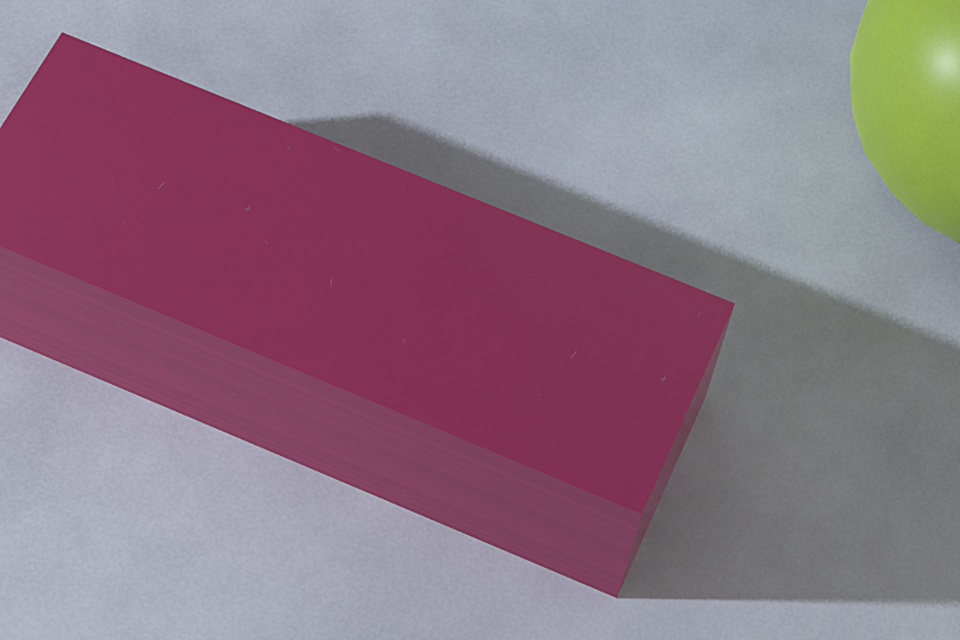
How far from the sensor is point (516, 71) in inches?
21.11

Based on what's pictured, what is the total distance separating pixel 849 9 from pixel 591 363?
130 mm

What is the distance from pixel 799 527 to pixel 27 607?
145mm

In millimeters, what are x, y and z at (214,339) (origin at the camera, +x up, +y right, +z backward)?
(-3, -47, -460)

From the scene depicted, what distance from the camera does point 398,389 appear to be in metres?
0.456

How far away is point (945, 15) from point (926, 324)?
6.7 centimetres

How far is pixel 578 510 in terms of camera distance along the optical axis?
0.456 metres

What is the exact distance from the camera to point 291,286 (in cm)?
46.5

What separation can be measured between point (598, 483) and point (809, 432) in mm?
66

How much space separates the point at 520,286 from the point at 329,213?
3.8cm

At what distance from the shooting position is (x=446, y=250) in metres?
0.471

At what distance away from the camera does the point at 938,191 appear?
48.9cm

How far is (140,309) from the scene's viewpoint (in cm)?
46.2

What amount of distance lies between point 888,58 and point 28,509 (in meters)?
0.182

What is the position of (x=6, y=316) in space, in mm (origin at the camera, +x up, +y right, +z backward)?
(1, -90, -488)

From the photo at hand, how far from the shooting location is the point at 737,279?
20.28 inches

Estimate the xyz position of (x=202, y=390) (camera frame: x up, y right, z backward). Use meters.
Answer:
(-0.013, -0.052, -0.479)

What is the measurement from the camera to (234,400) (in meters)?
0.477
